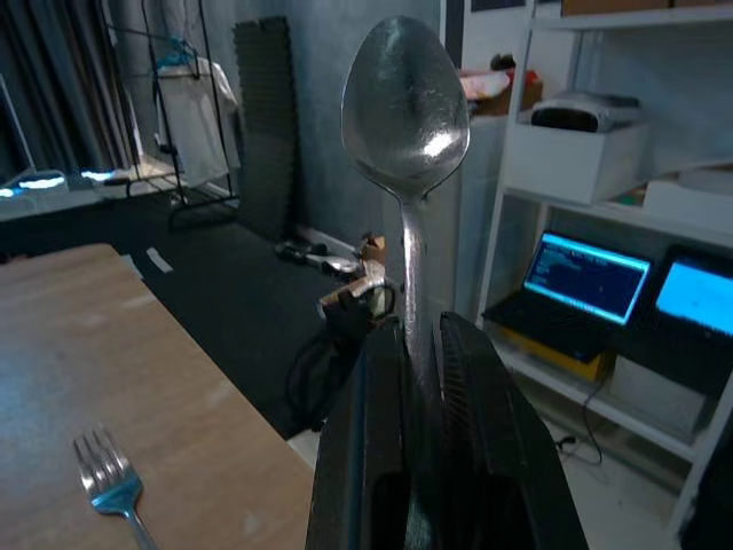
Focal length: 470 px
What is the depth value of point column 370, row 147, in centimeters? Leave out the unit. 13.2
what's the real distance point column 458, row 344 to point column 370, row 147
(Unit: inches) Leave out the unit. 2.7
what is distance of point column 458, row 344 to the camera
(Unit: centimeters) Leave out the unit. 8.5
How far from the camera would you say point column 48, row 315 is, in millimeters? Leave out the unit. 460
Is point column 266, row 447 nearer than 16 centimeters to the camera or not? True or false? False
